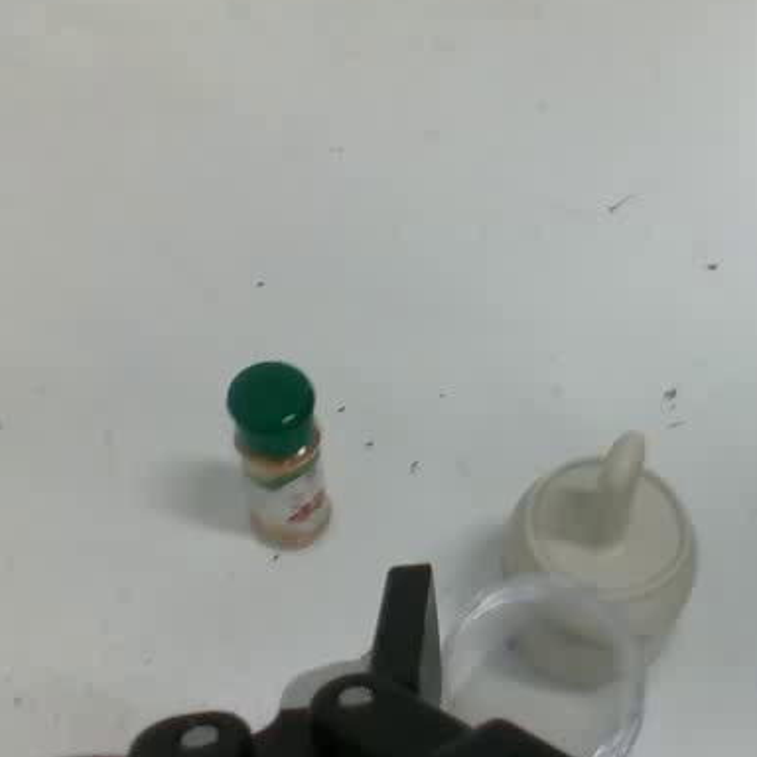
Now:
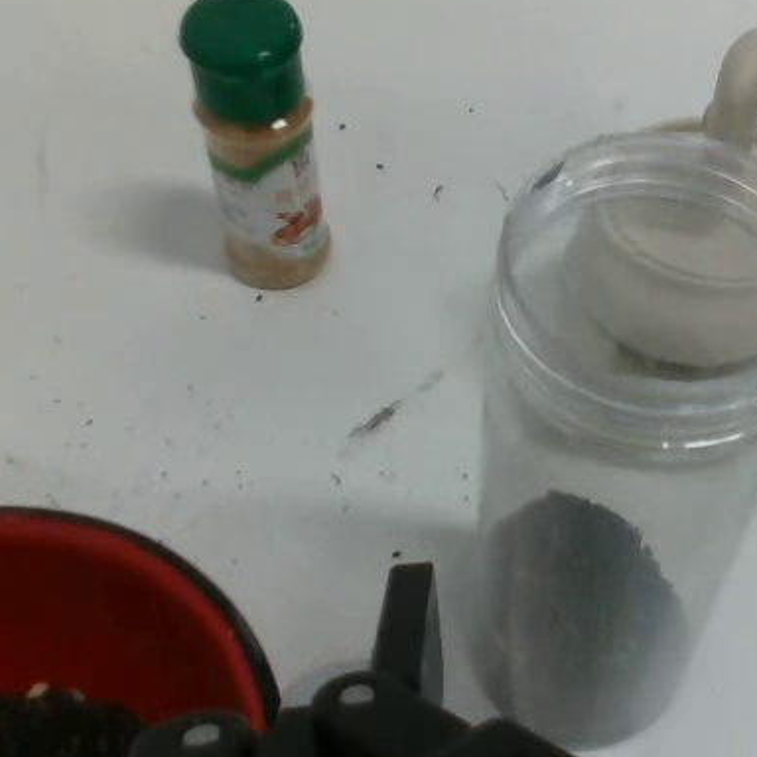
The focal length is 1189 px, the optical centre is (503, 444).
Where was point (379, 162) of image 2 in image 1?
[369, 440]
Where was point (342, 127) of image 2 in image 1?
[341, 410]
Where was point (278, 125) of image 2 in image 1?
[296, 454]
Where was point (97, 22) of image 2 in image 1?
[152, 316]
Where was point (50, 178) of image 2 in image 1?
[116, 454]
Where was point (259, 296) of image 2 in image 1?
[276, 556]
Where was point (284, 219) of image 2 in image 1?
[297, 509]
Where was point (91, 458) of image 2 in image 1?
[148, 691]
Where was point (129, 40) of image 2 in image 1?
[176, 332]
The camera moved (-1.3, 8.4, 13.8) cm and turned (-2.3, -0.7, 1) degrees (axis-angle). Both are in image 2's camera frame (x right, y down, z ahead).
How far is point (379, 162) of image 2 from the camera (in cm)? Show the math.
Match in image 1: (369, 440)
Lens distortion: small
With the camera's turn undone = (369, 440) rotated by (2.3, 0.7, -1) degrees = (383, 394)
Shift in y = 394 - 162 = 232 px
Pixels from centre = 394 - 444 = -50 px
Depth = (focal length · move down - pixels from centre · move ahead) / shift = (1189 · 8.4 - (-50) · 13.8) / 232 = (9987.6 - (-690)) / 232 = 10677.6 / 232 = 46.0 cm
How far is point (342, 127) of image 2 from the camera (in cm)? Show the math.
Match in image 1: (341, 410)
Lens distortion: small
With the camera's turn undone = (341, 410) rotated by (2.3, 0.7, -1) degrees = (354, 365)
Shift in y = 365 - 127 = 238 px
Pixels from centre = 365 - 444 = -79 px
Depth = (focal length · move down - pixels from centre · move ahead) / shift = (1189 · 8.4 - (-79) · 13.8) / 238 = (9987.6 - (-1090.2)) / 238 = 11077.8 / 238 = 46.5 cm
